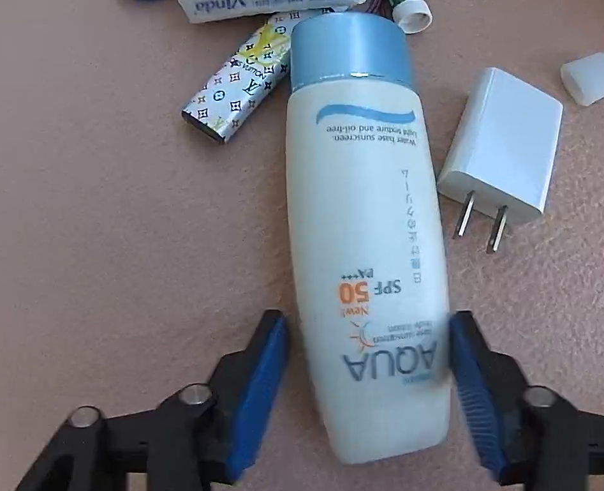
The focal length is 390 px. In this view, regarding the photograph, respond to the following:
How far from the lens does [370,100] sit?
13.6 cm

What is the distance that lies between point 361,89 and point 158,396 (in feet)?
0.499

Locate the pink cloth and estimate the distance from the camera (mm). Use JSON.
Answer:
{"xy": [46, 223], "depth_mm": 172}

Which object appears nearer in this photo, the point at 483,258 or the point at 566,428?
the point at 566,428

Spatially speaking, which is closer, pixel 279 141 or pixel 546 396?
pixel 546 396

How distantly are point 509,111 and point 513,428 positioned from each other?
11.6cm

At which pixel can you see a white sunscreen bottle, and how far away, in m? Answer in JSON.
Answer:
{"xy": [365, 191], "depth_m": 0.133}

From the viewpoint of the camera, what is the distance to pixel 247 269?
0.164 meters

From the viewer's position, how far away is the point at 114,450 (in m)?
0.080

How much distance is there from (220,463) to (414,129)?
0.126m

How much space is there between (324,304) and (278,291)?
32mm

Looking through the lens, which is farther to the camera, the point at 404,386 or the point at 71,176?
the point at 71,176

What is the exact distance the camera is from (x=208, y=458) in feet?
0.254

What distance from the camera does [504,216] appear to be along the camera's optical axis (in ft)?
0.472

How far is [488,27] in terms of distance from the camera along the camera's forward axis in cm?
17.4

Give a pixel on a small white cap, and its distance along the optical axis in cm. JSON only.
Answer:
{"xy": [591, 77], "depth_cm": 15.7}

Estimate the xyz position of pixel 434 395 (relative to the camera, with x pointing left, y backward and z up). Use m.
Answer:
(-0.046, -0.129, -0.055)

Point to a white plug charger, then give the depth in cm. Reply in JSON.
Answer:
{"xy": [502, 146], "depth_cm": 13.1}

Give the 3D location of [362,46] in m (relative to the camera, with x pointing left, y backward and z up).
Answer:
(-0.021, -0.136, 0.076)

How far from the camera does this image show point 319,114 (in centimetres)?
13.7

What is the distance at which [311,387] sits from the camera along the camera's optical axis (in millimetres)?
156
